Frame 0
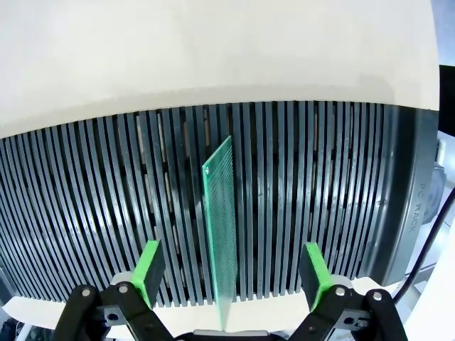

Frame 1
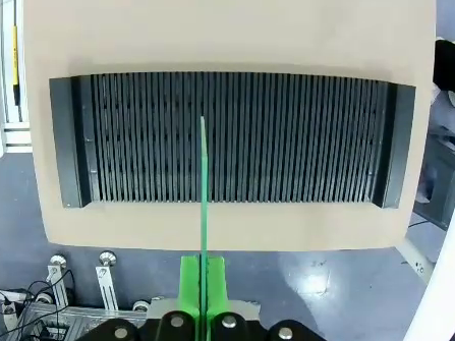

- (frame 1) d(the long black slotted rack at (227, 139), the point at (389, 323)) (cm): 194
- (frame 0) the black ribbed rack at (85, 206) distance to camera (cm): 18
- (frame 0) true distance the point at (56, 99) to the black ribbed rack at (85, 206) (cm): 9
